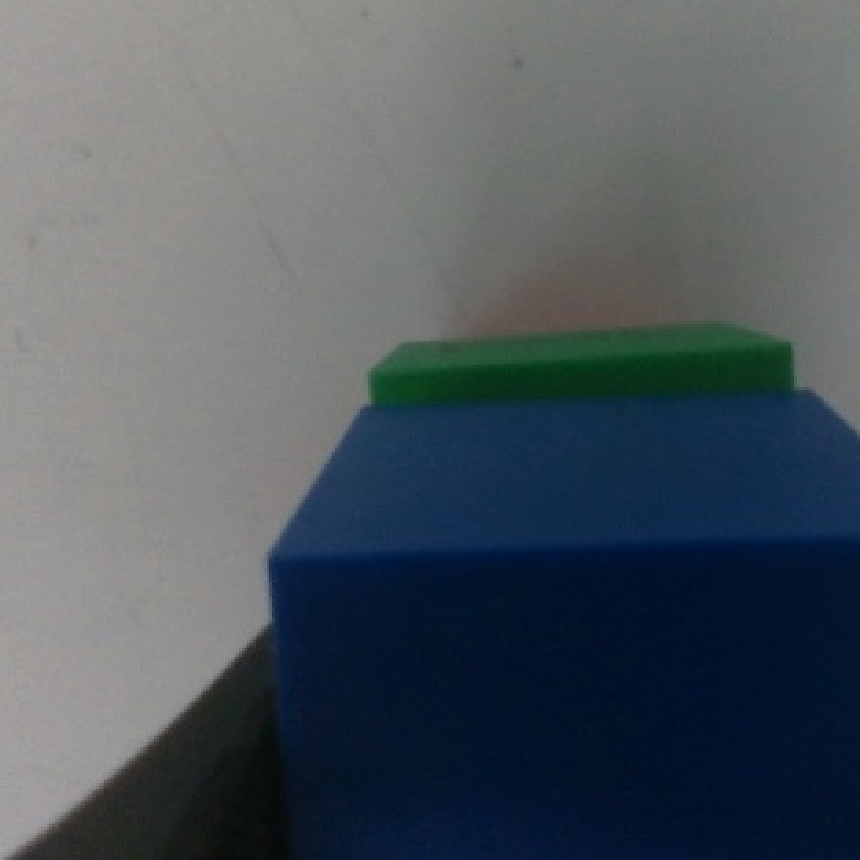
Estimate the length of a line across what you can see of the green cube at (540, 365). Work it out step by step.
True size ≈ 7.4 cm
Edge pixels: (371, 372), (791, 357)
Apparent size = √((791 − 371)² + (372 − 357)²) = 420 px
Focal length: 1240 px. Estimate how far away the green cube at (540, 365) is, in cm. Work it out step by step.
Depth = focal length × true size / apparent size = 1240 × 7.4 / 420 = 21.8 cm
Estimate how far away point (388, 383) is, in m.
0.21
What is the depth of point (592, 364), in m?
0.20
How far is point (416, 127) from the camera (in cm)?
23.4
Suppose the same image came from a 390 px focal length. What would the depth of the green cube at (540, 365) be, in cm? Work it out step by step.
Depth = focal length × true size / apparent size = 390 × 7.4 / 420 = 6.9 cm
